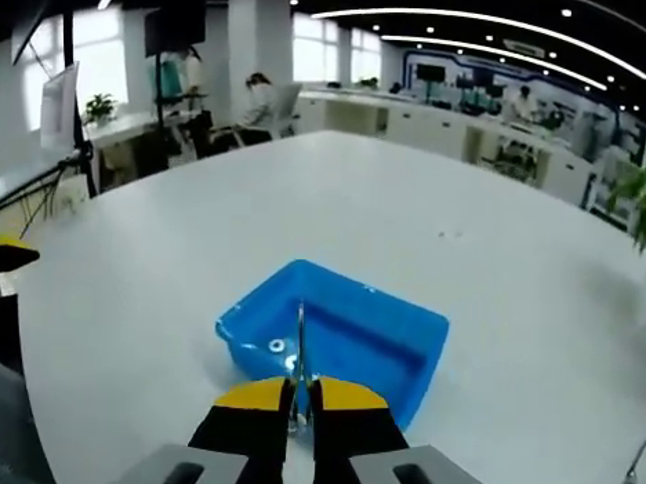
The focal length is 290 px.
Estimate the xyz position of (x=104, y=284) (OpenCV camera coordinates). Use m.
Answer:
(-0.292, 0.059, 0.310)

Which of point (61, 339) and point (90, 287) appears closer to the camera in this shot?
point (61, 339)

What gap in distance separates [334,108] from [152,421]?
3.329 metres

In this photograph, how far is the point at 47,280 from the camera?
29.5 centimetres

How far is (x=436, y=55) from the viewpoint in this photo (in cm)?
499.7

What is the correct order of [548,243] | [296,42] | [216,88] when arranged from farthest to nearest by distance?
[296,42], [216,88], [548,243]

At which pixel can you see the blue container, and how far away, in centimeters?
(407, 372), 24.4 centimeters

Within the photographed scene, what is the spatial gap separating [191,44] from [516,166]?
14.360 feet

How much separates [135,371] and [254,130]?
206.3 cm

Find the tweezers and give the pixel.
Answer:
(301, 345)

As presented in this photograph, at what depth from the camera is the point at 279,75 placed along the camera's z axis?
373.0 centimetres

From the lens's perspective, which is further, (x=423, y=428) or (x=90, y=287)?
(x=90, y=287)

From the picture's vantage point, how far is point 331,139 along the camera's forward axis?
1014 millimetres

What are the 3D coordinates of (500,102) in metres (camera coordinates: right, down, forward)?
(3.269, -2.480, 4.144)

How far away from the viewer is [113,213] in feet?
1.586

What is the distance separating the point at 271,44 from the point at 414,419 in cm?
436.7

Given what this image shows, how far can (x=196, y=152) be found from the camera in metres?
2.274

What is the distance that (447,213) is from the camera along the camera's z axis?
0.541 meters

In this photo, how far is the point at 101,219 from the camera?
0.458 meters
